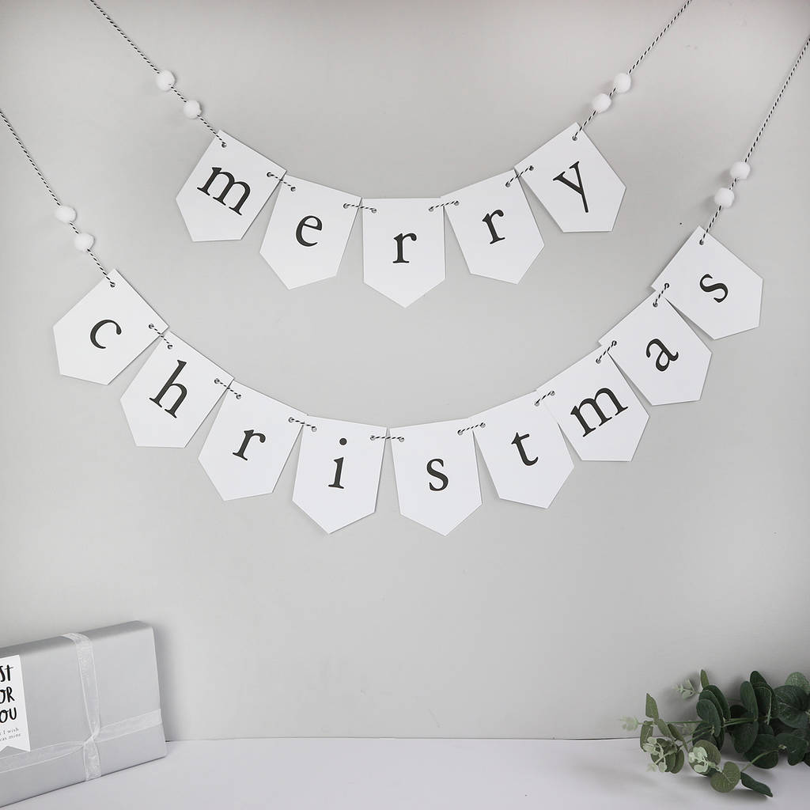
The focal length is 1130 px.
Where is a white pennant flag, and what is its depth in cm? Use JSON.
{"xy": [437, 473], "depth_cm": 122.3}
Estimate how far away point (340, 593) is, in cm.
122.7
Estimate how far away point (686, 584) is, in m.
1.227
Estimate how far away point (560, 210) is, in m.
1.222
